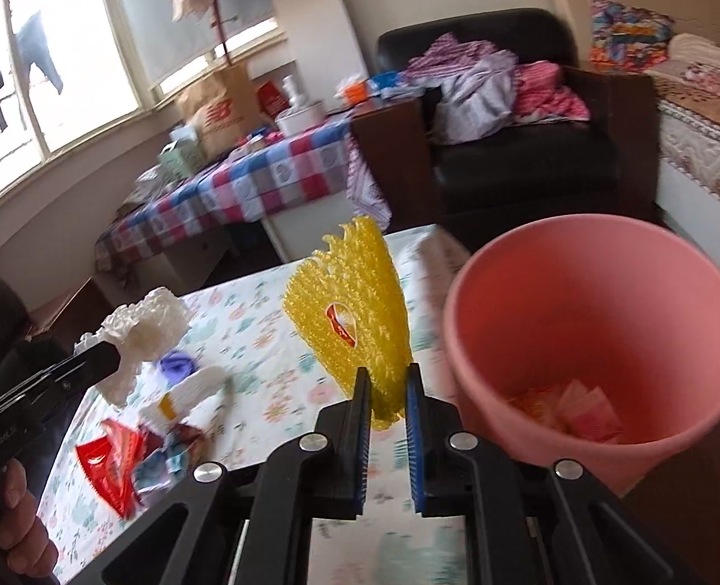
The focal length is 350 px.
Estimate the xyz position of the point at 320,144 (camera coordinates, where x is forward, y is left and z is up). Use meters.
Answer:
(0.926, 0.118, 0.426)

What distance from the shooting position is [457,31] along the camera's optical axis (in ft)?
3.35

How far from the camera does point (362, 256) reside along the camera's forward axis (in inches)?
5.17

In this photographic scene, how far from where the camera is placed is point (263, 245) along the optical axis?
173.9cm

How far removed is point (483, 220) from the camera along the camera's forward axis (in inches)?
37.00

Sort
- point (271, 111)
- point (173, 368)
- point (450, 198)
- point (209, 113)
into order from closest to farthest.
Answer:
point (173, 368) < point (450, 198) < point (209, 113) < point (271, 111)

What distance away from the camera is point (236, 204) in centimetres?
106.7

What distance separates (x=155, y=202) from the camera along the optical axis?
46.34 inches

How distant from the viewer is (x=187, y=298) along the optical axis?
0.46m

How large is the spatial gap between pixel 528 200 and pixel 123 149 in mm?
1884

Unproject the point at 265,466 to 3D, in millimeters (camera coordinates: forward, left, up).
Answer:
(71, 23, -40)

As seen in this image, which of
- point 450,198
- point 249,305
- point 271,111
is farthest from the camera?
point 271,111

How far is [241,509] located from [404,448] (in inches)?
6.08

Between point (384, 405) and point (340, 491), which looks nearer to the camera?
point (340, 491)

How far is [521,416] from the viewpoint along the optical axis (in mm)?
148

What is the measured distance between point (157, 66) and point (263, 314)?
2.00 metres

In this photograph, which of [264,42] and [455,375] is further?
[264,42]

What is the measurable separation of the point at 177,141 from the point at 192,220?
1.399ft

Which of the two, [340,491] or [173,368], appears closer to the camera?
[340,491]

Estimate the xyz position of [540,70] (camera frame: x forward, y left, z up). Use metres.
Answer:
(0.831, -0.569, 0.724)

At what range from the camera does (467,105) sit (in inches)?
33.75

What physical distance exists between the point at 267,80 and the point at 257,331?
1.59 m

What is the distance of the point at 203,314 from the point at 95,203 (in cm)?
143.4
